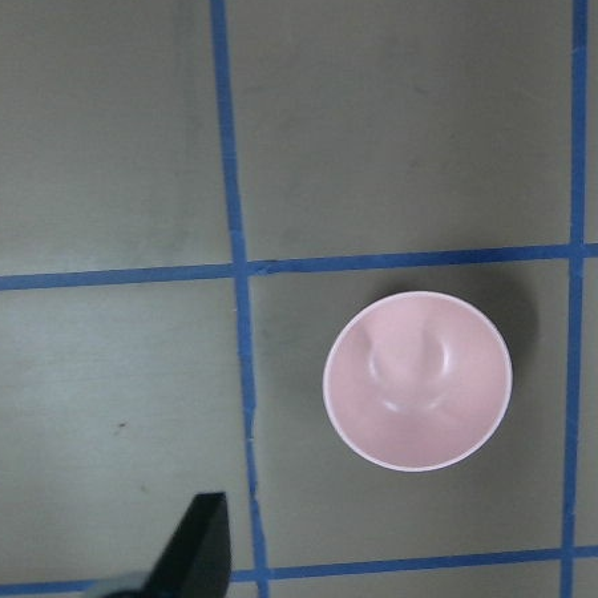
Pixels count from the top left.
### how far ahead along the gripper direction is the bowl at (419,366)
11.0in

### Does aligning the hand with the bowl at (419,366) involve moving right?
yes

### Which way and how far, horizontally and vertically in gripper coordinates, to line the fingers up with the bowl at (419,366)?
right 0.9in, then down 1.3in

